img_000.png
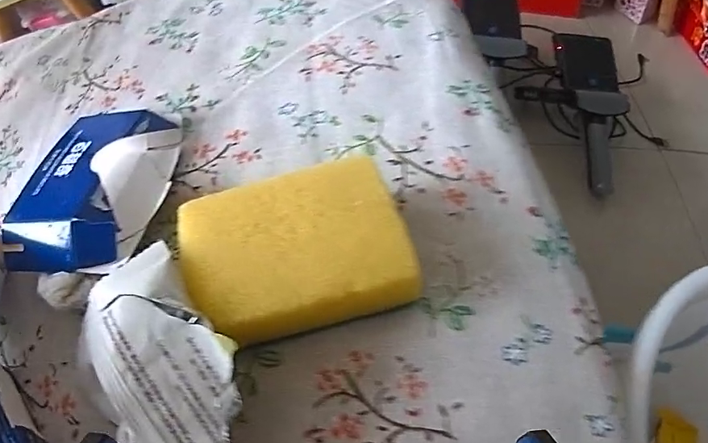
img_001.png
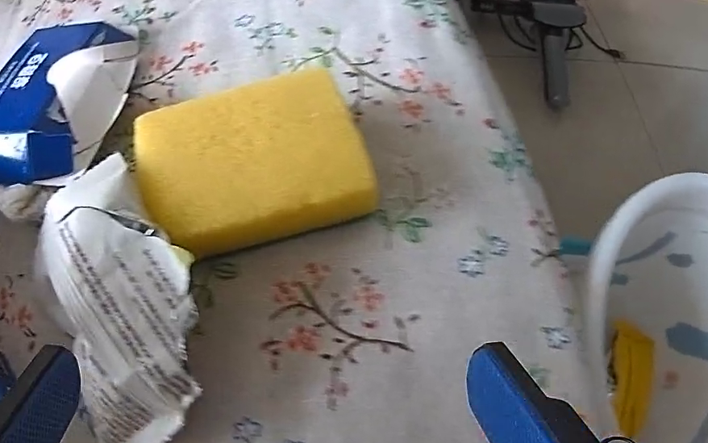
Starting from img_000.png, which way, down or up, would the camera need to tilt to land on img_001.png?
Down
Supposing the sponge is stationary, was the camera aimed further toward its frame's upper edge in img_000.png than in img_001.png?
Yes
